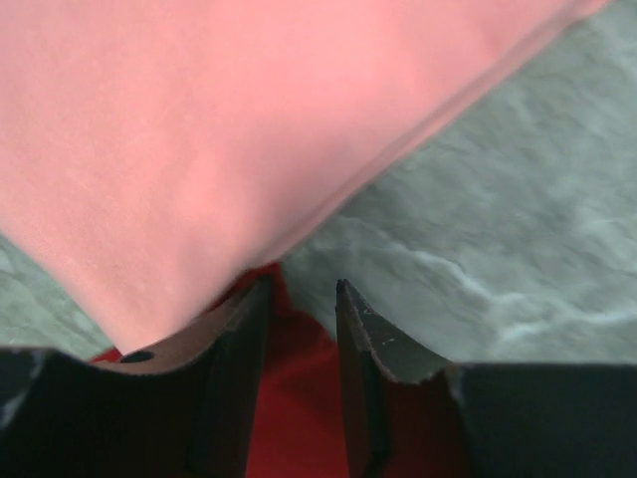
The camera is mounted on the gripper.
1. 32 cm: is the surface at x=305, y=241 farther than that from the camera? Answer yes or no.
No.
